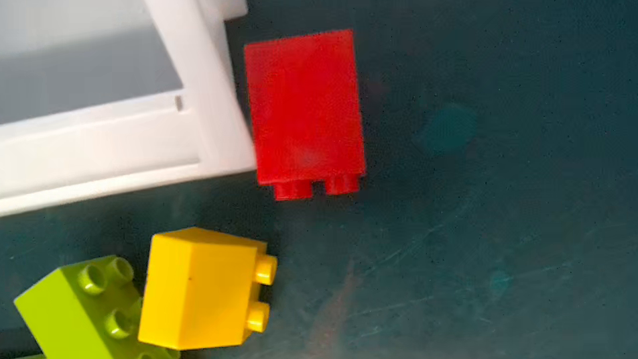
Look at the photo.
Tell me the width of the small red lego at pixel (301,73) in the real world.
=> 3.1 cm.
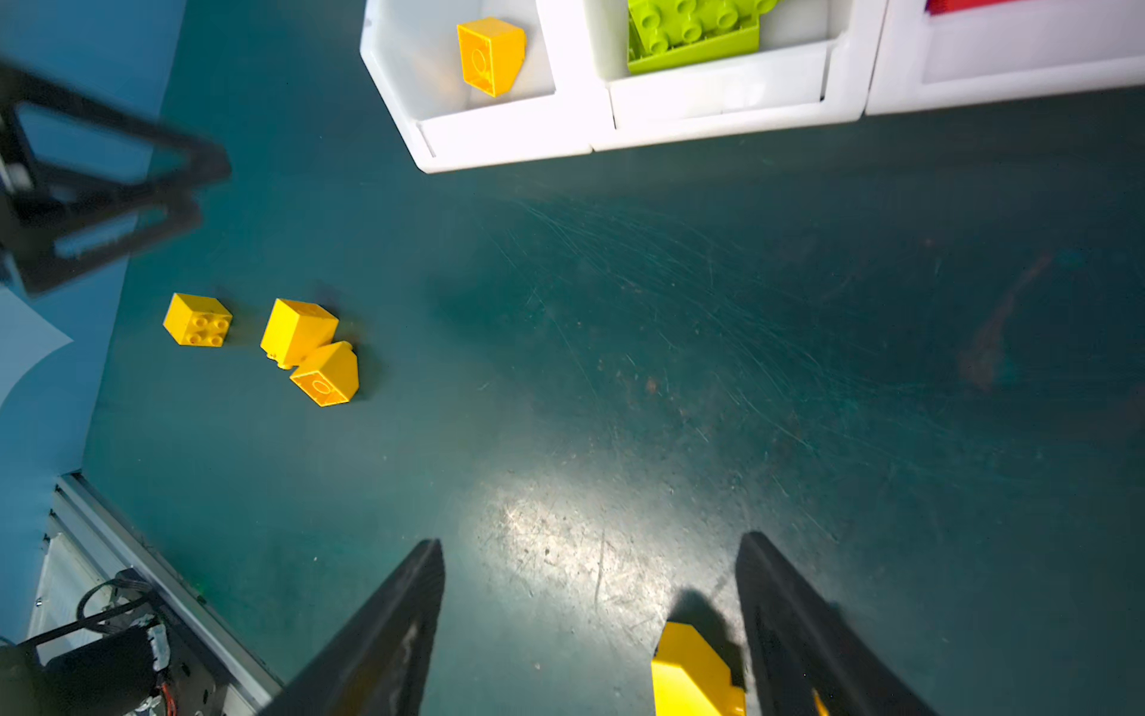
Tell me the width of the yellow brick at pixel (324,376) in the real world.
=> 4.2 cm.
